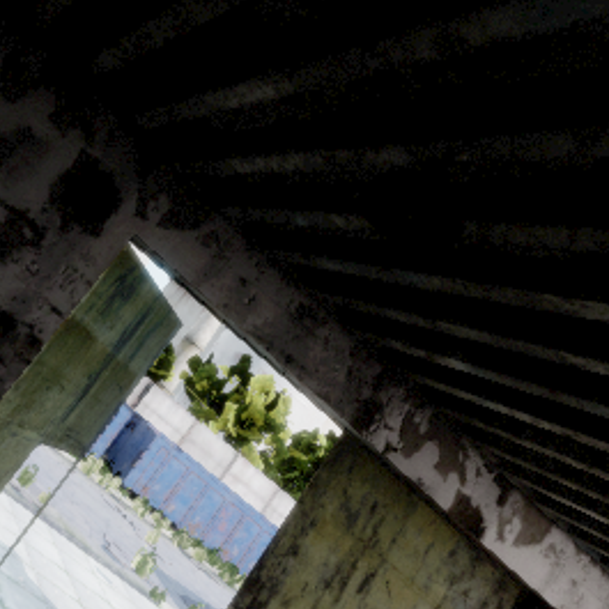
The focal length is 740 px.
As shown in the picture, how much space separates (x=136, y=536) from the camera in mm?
21743

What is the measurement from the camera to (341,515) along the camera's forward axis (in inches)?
284

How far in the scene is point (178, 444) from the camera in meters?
35.6

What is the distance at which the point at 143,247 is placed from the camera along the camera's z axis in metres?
5.83

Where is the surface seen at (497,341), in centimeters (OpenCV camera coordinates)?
(106, 16, 468)

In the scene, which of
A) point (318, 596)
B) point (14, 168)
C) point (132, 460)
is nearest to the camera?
point (14, 168)

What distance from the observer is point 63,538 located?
15026mm

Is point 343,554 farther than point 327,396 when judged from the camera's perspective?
Yes

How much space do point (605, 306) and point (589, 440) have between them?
1.97 meters

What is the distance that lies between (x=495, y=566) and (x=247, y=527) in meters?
23.0

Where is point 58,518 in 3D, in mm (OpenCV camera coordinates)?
(-5360, 4501, 16216)

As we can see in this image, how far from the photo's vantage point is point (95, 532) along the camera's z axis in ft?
58.9

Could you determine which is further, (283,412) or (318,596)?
(283,412)

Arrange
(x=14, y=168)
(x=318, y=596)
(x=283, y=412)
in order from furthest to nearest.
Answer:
(x=283, y=412) → (x=318, y=596) → (x=14, y=168)

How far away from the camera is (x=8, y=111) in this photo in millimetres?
4908

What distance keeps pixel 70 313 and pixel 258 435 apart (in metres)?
33.5

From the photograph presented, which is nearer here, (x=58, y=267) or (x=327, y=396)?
(x=58, y=267)

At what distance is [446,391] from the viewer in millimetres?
6406

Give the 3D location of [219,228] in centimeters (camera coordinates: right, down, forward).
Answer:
(-71, -62, 591)

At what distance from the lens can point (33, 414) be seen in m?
6.29

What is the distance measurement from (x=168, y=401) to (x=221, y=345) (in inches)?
1637

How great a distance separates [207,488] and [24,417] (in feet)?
77.2

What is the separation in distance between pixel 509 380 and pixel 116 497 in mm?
21260
